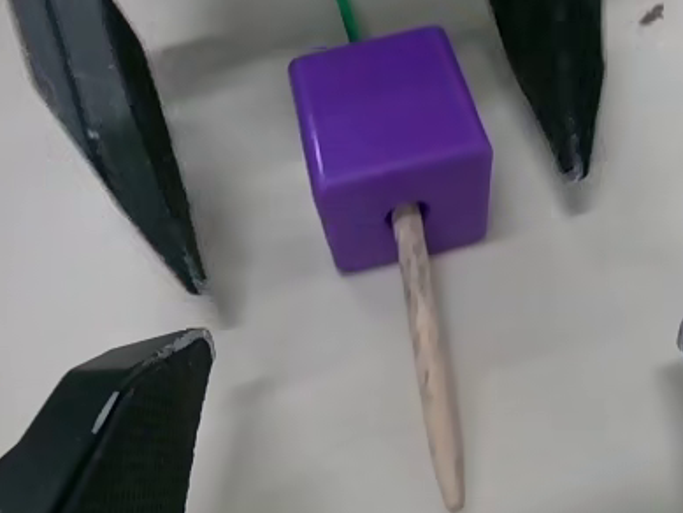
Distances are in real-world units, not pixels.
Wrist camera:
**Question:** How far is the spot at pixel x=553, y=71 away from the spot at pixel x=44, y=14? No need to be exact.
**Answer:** 8 centimeters

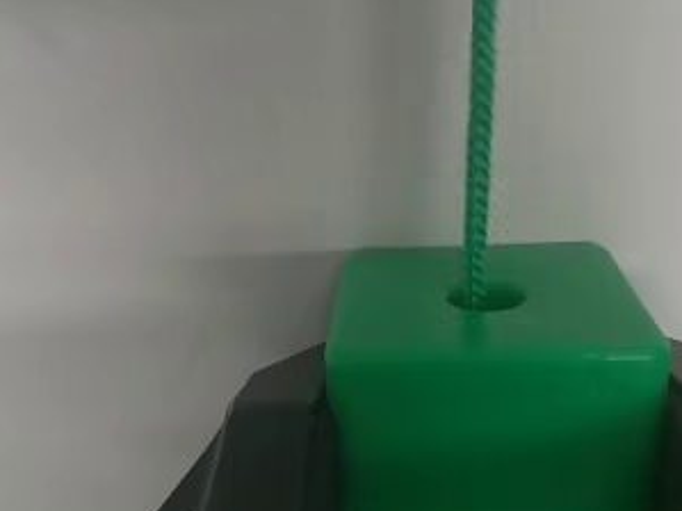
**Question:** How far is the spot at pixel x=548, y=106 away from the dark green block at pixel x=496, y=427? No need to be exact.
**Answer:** 4 centimeters

